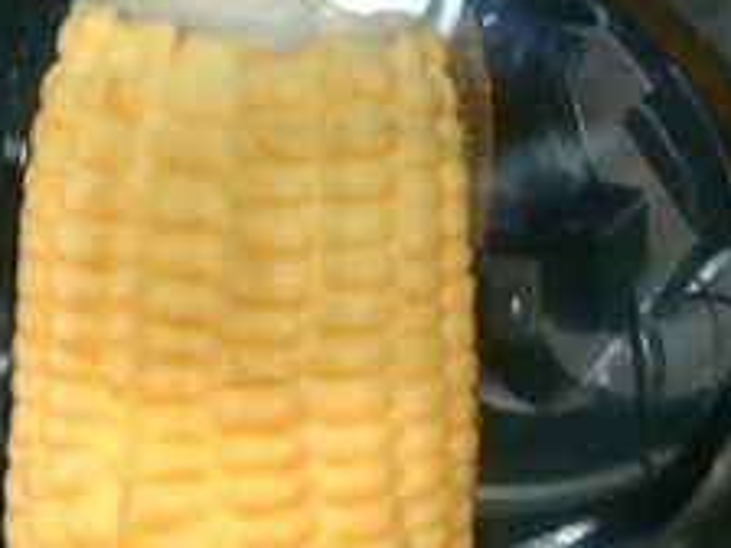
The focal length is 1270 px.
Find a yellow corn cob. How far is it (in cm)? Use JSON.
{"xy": [243, 438], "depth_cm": 10.9}
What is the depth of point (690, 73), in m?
0.21
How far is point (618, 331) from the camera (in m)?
0.22
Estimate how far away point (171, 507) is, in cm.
11.0
